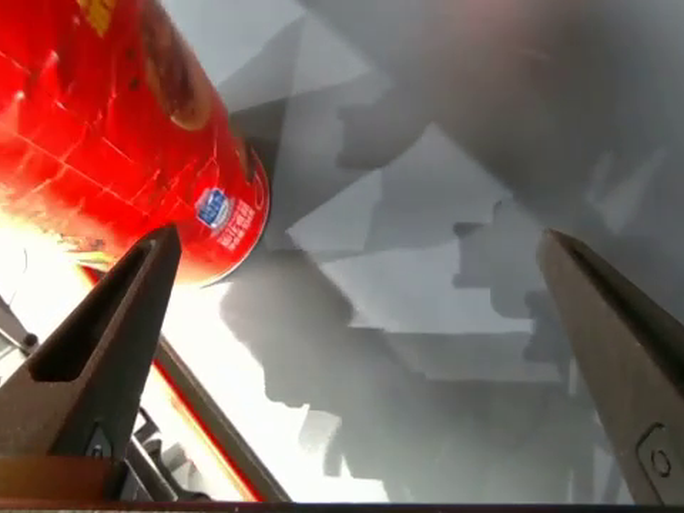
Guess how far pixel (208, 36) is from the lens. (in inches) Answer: Roughly 8.4 inches
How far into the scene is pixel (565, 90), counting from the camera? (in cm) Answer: Roughly 18.5 centimeters
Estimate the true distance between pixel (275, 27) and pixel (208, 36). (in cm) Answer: Roughly 3.2 centimeters
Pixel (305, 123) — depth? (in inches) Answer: Roughly 7.8 inches
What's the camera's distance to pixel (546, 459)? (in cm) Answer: Roughly 16.6 centimeters
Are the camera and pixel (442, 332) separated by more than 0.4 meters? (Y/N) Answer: N
